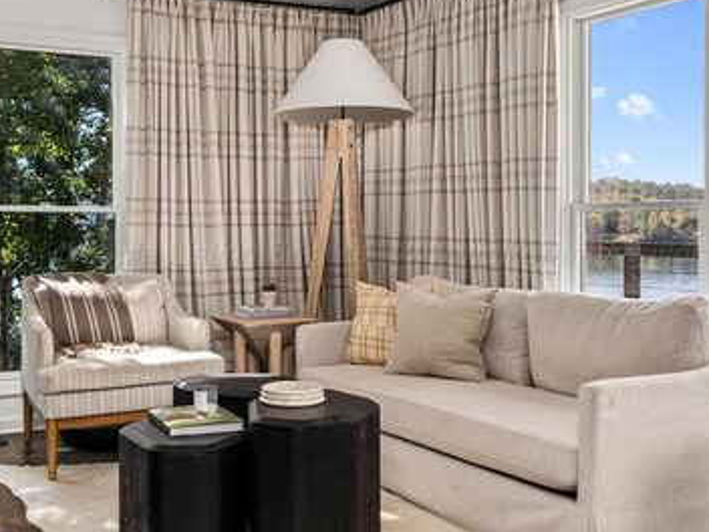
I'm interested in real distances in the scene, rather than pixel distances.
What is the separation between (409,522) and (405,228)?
234 cm

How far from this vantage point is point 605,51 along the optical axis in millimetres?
4462

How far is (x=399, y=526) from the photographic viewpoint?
3318 mm

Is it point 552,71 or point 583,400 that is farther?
point 552,71

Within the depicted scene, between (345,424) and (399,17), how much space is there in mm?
3168

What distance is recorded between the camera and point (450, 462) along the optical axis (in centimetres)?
340

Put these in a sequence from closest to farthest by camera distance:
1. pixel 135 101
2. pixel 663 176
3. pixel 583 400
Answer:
pixel 583 400
pixel 663 176
pixel 135 101

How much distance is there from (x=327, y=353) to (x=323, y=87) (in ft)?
4.28

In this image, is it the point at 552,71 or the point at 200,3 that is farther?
the point at 200,3

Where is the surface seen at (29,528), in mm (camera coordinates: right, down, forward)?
(-1197, 969, 3218)

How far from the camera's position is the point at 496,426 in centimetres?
319

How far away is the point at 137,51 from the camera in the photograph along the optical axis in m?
5.02

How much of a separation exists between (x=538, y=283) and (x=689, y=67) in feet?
3.85

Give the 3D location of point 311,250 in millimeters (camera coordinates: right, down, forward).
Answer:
(-278, -96, 5678)

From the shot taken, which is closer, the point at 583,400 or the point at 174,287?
the point at 583,400

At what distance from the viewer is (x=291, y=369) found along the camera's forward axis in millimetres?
4988

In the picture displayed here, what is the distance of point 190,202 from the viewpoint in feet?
17.1

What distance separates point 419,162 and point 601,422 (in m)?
2.65

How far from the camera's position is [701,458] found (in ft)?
10.1

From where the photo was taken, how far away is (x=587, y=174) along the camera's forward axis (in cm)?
452

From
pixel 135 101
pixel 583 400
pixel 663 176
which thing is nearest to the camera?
pixel 583 400

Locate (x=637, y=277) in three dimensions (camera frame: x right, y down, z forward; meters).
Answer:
(1.30, 0.05, 4.31)

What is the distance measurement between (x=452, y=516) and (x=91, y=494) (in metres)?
1.46
